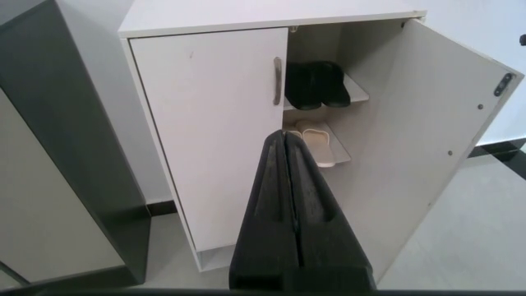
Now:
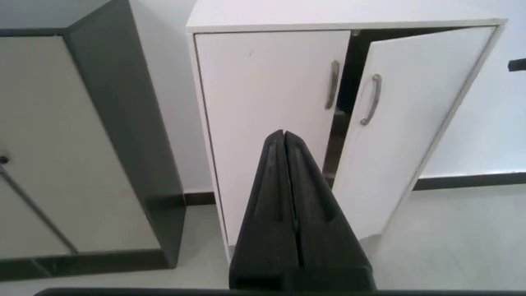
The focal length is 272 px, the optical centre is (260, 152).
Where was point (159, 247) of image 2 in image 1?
[123, 263]
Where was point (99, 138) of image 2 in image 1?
[37, 156]
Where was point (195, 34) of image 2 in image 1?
[129, 39]
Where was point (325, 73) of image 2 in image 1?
[268, 70]
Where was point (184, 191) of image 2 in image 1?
[146, 201]
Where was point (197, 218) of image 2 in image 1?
[163, 228]
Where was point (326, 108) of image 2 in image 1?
[275, 104]
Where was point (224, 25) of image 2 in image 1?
[159, 27]
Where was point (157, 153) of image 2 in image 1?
[110, 166]
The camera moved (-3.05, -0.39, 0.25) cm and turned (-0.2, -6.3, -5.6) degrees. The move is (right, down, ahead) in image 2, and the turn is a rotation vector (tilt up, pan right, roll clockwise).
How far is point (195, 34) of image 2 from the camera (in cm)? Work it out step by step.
Same point in image 1: (129, 39)
Lens distortion: small
With the camera's turn undone = (129, 39) rotated by (0.2, 6.3, 5.6) degrees = (175, 32)
Parallax in x = 175 − 195 = -20 px
Pixels from centre = 175 − 260 = -85 px
Depth = (focal length × move right − pixels from centre × move ahead) ÷ parallax = (272 × (-3.05) − (-85) × 0.25) ÷ (-20) = (-829.6 − (-21.25)) ÷ (-20) = -808.35 ÷ (-20) = 40.4 cm
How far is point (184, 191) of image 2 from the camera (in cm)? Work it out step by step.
Same point in image 1: (146, 201)
Lens distortion: small
With the camera's turn undone = (146, 201) rotated by (0.2, 6.3, 5.6) degrees = (176, 189)
Parallax in x = 176 − 184 = -8 px, too small to triangulate
Depth by eye ≈ 102.1 cm
